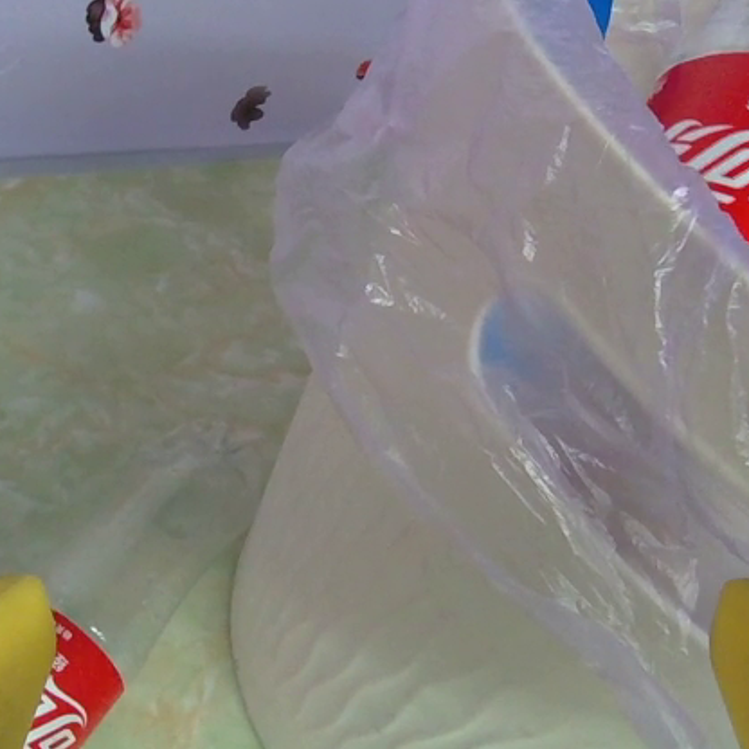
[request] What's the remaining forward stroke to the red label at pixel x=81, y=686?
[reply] 8.3 cm
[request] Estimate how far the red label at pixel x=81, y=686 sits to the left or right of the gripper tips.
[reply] left 10.3 cm
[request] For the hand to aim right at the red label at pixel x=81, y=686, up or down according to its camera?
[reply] down
